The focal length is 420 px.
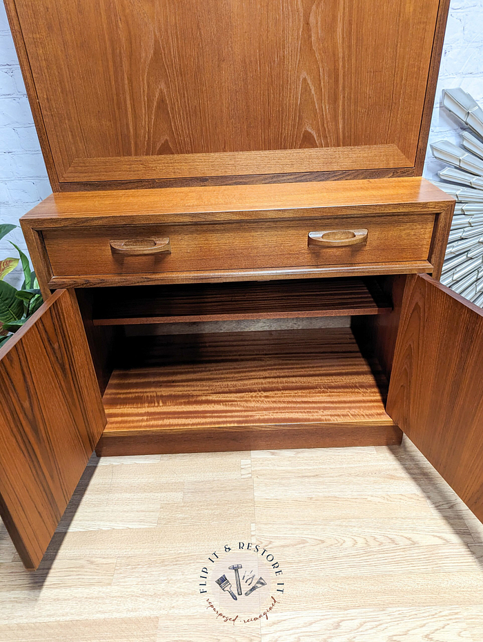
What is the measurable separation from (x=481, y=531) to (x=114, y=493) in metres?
0.90

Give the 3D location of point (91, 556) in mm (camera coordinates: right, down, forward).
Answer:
(-342, 536, 960)

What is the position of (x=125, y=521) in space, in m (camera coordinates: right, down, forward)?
(-0.29, 0.49, 1.04)

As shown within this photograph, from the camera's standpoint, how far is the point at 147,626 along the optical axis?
83cm

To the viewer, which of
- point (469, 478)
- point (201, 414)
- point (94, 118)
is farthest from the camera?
point (201, 414)

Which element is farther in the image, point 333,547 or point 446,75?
point 446,75

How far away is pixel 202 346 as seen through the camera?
147 cm

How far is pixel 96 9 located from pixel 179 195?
16.5 inches

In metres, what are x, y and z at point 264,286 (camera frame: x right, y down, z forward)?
(0.07, -0.10, 1.27)

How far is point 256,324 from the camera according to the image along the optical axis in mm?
1535

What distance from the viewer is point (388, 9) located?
92 centimetres

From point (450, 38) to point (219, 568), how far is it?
152 centimetres

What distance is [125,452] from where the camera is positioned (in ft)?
4.00

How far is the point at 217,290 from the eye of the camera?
125cm

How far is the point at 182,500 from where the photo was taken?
108 cm

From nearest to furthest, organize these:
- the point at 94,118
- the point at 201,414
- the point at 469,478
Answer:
the point at 469,478, the point at 94,118, the point at 201,414

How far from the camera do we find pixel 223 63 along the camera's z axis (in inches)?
38.1

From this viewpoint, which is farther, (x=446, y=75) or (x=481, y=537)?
(x=446, y=75)

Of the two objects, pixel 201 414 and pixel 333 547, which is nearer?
pixel 333 547

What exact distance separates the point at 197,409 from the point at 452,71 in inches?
48.8

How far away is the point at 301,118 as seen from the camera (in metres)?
1.02

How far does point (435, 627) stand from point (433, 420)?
1.29 ft

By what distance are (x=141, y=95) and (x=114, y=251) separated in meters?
0.37
